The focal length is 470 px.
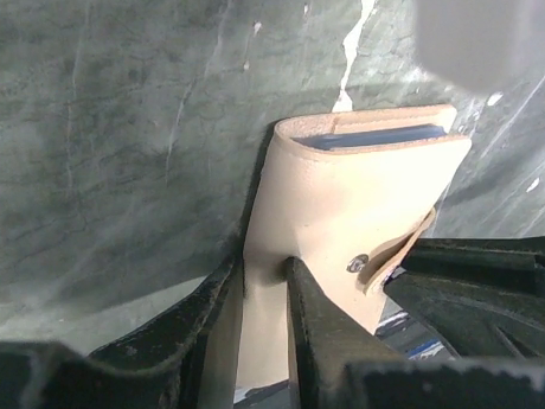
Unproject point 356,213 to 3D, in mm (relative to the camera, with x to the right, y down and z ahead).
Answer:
(25, 3, 141)

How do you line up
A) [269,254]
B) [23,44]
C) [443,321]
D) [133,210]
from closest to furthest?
[23,44] → [133,210] → [269,254] → [443,321]

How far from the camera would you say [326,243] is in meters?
0.14

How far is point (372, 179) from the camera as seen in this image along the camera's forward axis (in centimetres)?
13.3

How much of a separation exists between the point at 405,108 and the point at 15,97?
11.1cm

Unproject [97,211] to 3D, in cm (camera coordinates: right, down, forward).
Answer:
(-4.2, 0.2, 11.3)

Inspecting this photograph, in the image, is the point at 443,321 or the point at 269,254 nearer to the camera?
the point at 269,254

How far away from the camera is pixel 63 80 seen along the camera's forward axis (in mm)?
90

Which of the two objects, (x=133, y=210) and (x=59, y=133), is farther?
(x=133, y=210)

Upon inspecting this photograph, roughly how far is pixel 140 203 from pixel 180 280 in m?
0.04

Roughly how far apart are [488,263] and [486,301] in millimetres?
20

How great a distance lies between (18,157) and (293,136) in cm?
6.6

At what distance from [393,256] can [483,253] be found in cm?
3.2

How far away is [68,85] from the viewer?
0.300 ft

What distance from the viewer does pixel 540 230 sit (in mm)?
325

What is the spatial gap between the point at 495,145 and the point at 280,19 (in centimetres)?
14.1

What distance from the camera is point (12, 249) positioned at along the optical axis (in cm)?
10.6

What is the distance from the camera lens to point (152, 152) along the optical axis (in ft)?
0.36

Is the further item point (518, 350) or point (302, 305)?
point (518, 350)

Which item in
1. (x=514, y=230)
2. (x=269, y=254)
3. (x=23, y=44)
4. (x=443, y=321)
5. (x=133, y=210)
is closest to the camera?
(x=23, y=44)

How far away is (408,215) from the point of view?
15.3 cm

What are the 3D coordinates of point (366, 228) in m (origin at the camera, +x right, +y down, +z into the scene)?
(0.030, 0.008, 0.148)

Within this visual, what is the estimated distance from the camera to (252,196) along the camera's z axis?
14.0 centimetres
